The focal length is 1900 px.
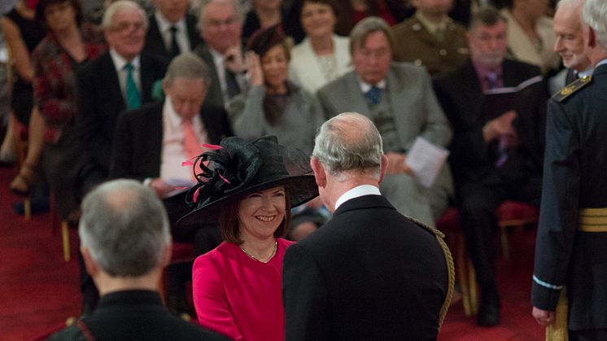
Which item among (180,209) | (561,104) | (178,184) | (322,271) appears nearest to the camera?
(322,271)

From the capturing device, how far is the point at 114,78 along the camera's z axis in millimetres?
11203

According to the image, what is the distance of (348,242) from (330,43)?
7.71 m

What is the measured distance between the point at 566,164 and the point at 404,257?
74.9 inches

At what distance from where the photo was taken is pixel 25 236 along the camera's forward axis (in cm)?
1288

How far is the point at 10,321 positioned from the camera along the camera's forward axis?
10391 millimetres

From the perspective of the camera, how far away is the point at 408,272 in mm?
4816

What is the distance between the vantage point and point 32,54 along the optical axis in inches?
469

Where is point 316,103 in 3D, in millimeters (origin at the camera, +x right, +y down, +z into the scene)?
(80, -396, 11250)

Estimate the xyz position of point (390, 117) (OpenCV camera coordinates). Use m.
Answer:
(0.52, -0.32, 11.34)

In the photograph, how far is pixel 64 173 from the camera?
11.3 meters

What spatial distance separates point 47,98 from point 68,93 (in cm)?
13

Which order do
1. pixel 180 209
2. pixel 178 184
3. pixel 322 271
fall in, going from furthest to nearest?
1. pixel 178 184
2. pixel 180 209
3. pixel 322 271

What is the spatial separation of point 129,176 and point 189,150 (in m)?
0.37

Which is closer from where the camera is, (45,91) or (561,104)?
(561,104)

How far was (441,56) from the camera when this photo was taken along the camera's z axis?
41.1 ft

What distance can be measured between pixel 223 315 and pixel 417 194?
5.29 meters

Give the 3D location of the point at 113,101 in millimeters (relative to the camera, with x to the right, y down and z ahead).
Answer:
(-1120, -408, 11187)

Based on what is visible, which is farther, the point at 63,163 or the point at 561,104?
the point at 63,163

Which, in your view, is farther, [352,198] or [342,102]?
[342,102]

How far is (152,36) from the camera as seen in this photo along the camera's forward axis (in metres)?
12.2

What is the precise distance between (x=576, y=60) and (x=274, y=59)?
4.18 m

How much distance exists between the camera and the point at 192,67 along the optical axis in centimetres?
1041
